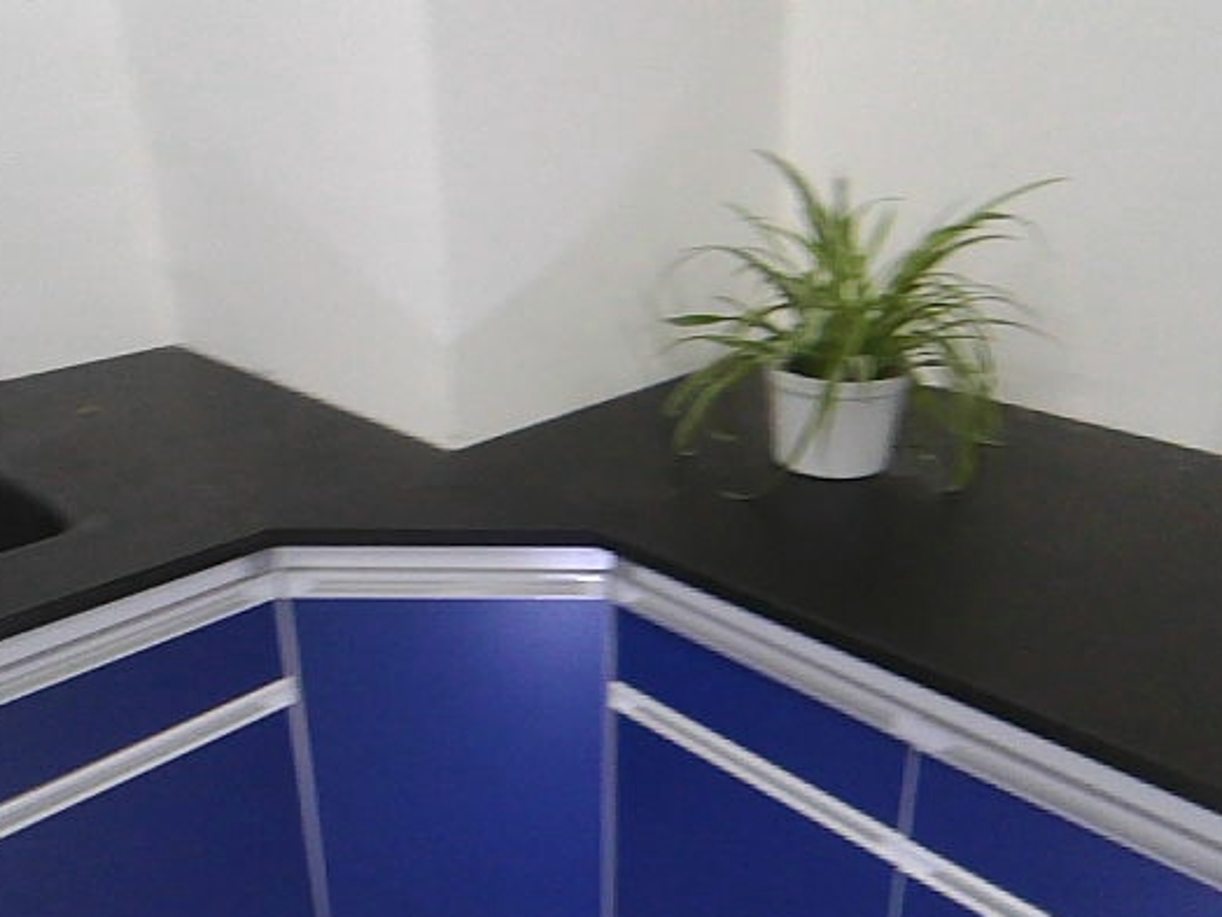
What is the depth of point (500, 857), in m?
1.50
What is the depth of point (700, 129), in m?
1.70
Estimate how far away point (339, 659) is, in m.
1.37
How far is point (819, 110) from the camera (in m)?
1.71
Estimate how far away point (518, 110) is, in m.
1.43
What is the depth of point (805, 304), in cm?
134.8
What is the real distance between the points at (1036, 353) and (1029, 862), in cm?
83.6
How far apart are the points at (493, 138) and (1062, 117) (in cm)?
73.0
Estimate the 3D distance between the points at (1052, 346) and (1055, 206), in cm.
18.5
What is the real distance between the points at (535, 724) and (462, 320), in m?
0.52
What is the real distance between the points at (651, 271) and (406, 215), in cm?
45.2
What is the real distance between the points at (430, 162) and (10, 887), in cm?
93.6
